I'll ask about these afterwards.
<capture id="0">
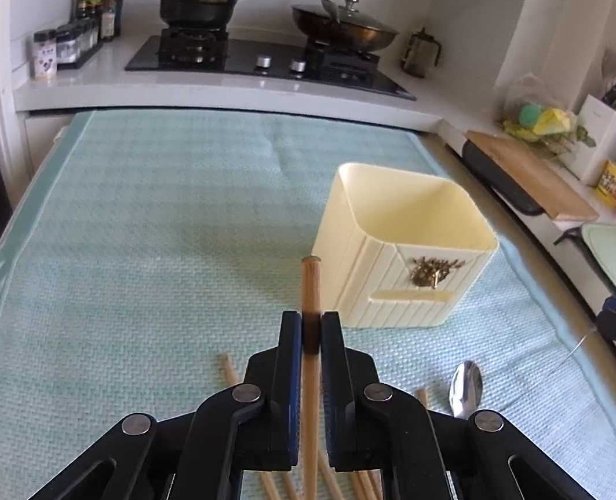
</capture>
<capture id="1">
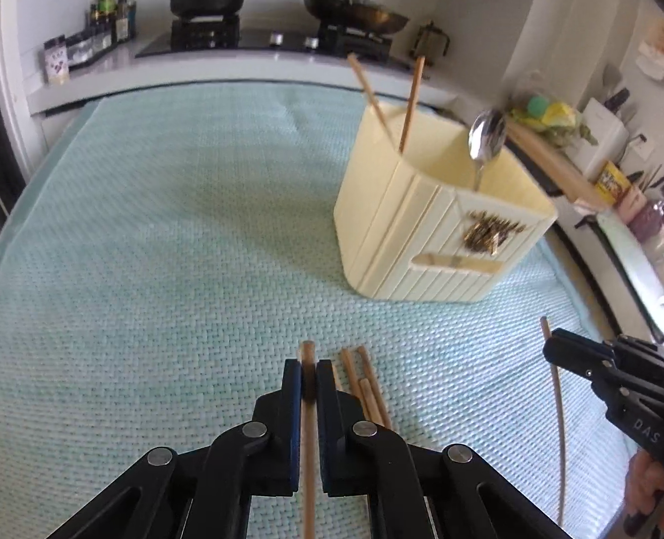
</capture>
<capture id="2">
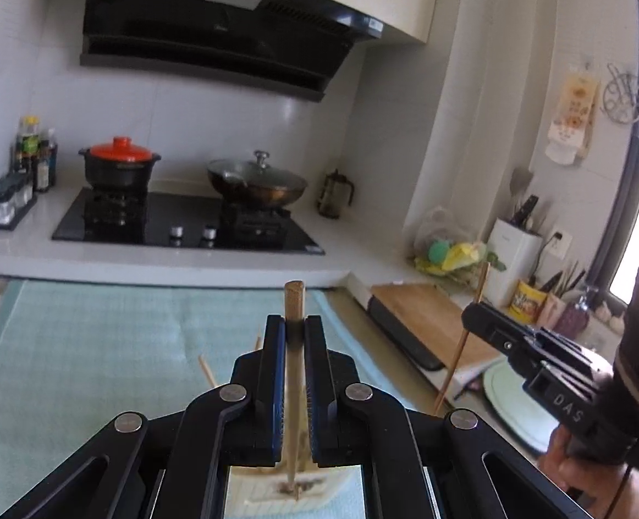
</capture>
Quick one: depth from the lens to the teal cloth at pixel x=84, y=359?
45.3 centimeters

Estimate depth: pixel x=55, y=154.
86.1 centimeters

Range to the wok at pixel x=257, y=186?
88.3 centimeters

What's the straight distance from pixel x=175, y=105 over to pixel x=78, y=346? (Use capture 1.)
42.7 centimeters

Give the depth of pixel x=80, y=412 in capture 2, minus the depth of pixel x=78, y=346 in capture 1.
19.8 centimeters

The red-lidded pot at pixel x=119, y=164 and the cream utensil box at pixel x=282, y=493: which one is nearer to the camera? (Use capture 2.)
the cream utensil box

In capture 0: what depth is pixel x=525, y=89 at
85.6 centimeters

